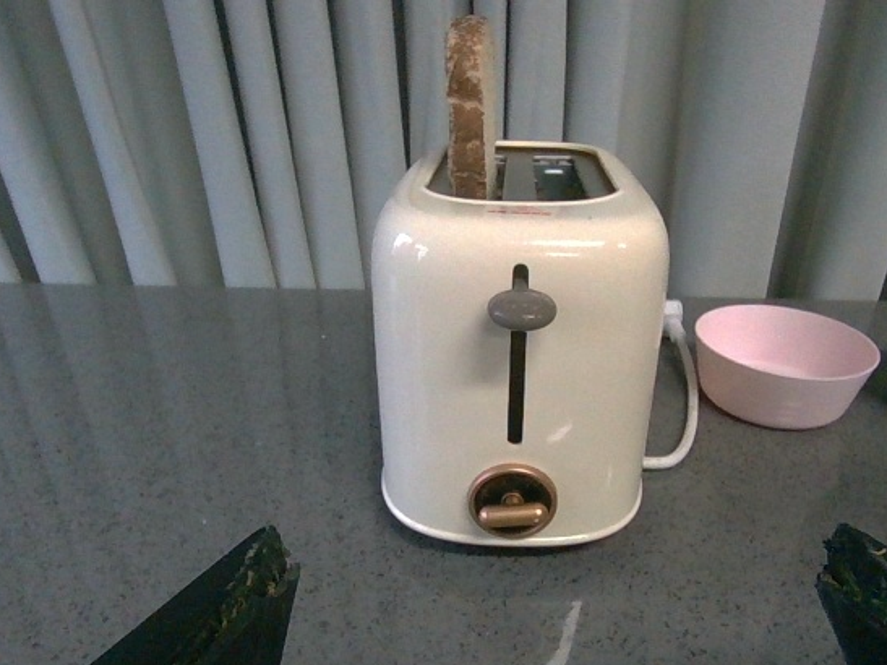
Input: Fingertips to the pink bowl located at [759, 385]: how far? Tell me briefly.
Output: Approximately 33.2 cm.
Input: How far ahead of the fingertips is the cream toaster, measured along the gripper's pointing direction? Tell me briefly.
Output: About 12.5 cm, forward only.
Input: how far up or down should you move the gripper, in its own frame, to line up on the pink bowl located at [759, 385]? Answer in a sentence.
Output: Move 12.0 cm down.
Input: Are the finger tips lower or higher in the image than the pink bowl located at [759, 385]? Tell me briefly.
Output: In the image, the finger tips appear lower than the pink bowl located at [759, 385].
